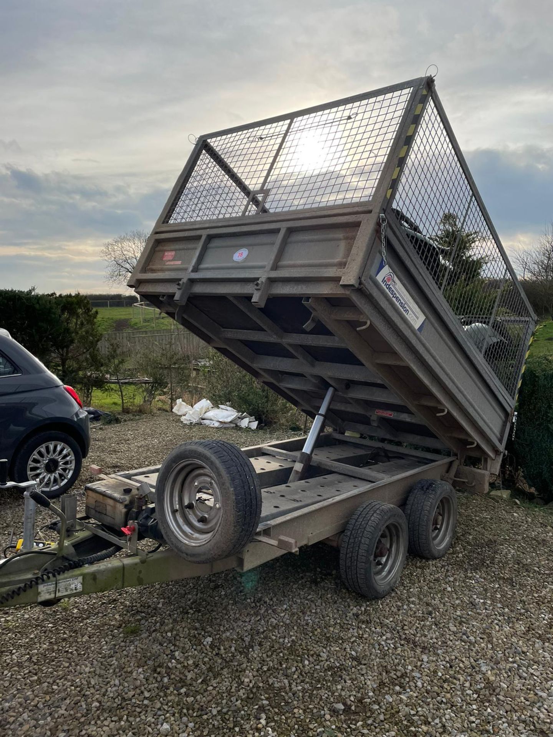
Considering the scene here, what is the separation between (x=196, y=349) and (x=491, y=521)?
9.58 metres

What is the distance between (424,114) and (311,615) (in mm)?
3559

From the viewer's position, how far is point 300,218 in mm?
3725

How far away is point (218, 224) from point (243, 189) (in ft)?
1.34

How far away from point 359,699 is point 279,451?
8.57 ft

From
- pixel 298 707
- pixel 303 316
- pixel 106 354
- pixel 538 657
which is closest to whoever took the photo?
pixel 298 707

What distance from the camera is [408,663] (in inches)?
132

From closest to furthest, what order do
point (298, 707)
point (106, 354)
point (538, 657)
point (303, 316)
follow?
1. point (298, 707)
2. point (538, 657)
3. point (303, 316)
4. point (106, 354)

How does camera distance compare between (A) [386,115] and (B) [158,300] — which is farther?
(B) [158,300]

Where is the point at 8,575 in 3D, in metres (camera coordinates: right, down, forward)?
(-1.44, 1.11, 2.85)

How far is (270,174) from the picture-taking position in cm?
421

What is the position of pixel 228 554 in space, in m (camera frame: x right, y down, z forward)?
(-0.27, 1.07, 3.06)

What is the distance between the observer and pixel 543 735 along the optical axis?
2834mm

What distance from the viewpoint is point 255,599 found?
400cm

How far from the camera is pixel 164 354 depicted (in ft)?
41.6

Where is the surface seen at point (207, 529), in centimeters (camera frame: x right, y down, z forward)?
(-42, 98, 323)

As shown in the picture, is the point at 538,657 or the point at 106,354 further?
the point at 106,354

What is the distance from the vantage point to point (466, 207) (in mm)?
4402

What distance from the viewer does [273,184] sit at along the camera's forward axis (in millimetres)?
4168

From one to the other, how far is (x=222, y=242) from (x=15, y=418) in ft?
10.0

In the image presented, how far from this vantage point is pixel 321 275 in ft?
11.3

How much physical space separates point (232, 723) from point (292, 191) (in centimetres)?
345
